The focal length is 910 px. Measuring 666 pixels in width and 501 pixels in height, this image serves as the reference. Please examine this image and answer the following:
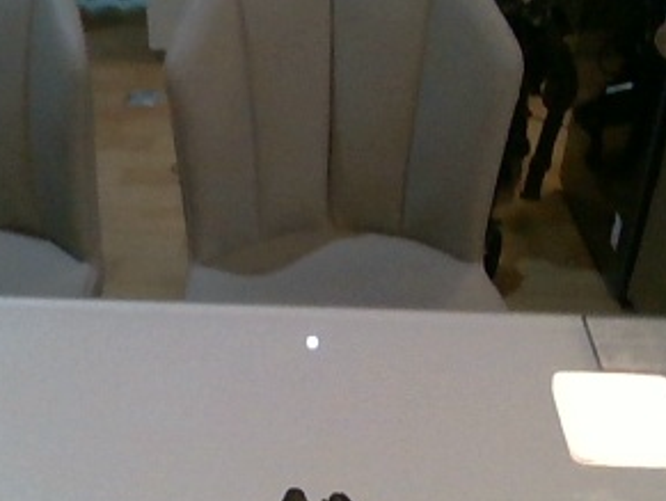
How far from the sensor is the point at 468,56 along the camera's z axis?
1086mm

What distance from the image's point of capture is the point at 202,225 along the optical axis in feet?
3.779

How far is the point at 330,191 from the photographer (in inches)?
47.30

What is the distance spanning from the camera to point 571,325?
0.775 metres

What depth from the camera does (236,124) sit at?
43.56 inches

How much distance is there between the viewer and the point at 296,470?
2.008 ft

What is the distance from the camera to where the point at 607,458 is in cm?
63.5
